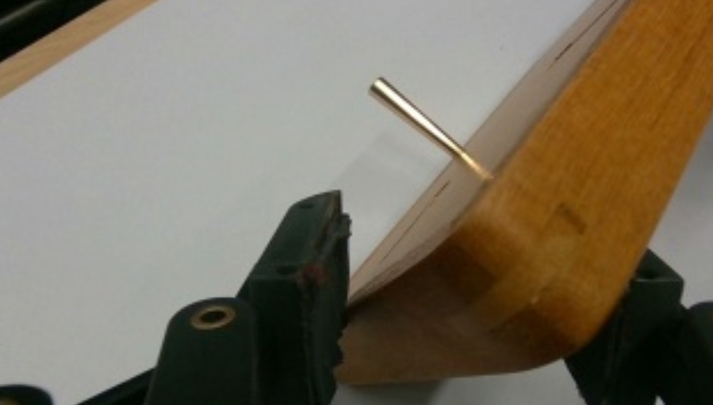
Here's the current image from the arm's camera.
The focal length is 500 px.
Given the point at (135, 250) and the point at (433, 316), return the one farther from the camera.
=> The point at (135, 250) is deeper.
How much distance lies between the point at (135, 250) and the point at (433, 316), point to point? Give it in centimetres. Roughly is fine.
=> Roughly 17 cm.
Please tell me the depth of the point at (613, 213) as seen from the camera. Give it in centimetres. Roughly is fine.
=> 6 cm.
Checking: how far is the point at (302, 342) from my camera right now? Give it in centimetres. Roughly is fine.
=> It's 7 cm away.
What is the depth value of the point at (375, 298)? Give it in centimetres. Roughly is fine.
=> Roughly 9 cm from the viewpoint.
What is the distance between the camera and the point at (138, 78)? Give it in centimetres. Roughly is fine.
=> The depth is 30 cm.
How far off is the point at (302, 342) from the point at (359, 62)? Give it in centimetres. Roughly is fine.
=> About 22 cm apart.
